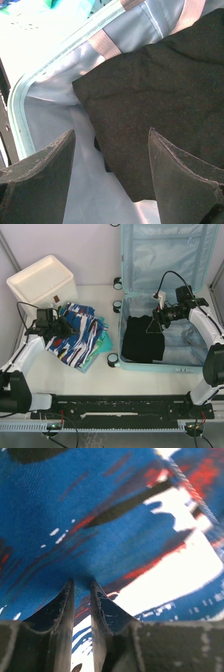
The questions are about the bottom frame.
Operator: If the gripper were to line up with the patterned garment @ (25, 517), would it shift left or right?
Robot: left
